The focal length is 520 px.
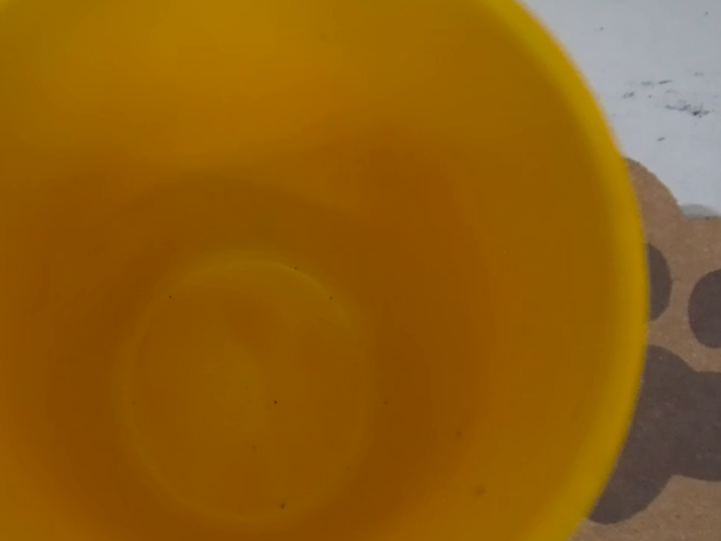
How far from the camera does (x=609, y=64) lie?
0.696 ft

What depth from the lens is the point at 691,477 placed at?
173 mm

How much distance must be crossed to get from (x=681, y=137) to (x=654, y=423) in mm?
95

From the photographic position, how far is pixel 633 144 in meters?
0.206

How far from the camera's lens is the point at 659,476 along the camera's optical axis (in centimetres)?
17.1

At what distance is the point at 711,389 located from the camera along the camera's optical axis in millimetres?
181

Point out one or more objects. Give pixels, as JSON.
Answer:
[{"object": "yellow cup", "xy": [233, 297]}]

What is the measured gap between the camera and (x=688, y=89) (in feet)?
0.708

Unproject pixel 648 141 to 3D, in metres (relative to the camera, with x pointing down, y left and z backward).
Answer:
(-0.040, -0.095, -0.207)

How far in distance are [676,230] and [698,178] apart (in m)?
0.026

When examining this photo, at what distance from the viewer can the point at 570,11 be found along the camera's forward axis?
21.5 cm

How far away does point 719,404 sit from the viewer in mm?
180

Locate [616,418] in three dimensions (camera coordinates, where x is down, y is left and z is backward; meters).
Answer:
(0.016, -0.028, -0.064)
